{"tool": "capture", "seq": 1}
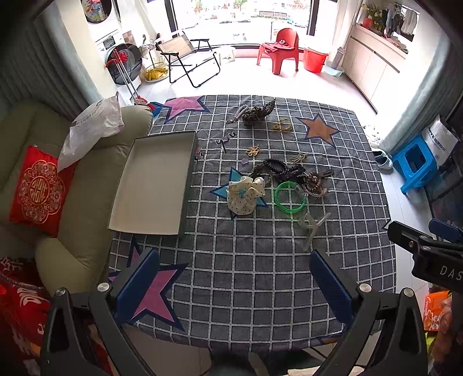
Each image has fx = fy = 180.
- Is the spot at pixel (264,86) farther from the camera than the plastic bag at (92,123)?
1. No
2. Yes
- 2. Yes
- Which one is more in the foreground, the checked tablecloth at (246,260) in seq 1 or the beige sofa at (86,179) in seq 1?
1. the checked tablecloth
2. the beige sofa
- 1. the checked tablecloth
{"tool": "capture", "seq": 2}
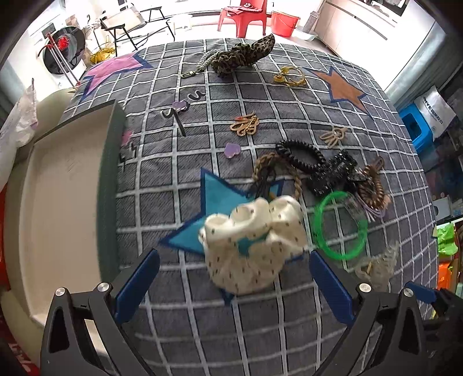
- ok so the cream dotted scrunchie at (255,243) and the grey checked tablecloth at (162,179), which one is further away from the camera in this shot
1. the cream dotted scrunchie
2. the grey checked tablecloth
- 2. the grey checked tablecloth
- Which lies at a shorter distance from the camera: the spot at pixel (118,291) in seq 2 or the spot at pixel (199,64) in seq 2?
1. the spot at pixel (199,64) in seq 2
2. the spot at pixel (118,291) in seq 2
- 2. the spot at pixel (118,291) in seq 2
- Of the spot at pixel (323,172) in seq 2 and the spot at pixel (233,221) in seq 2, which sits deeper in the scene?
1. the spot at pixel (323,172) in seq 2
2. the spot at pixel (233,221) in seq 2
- 1. the spot at pixel (323,172) in seq 2
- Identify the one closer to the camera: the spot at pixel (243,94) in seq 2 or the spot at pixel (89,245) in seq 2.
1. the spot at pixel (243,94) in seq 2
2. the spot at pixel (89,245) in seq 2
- 2. the spot at pixel (89,245) in seq 2
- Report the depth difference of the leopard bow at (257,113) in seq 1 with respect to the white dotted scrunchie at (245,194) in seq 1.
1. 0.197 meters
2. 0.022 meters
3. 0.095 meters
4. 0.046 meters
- 3. 0.095 meters
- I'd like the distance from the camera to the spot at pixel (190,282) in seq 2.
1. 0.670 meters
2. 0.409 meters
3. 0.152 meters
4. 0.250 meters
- 3. 0.152 meters
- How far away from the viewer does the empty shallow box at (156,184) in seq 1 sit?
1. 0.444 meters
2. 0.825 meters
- 1. 0.444 meters
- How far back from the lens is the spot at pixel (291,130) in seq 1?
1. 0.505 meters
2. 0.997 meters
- 1. 0.505 meters
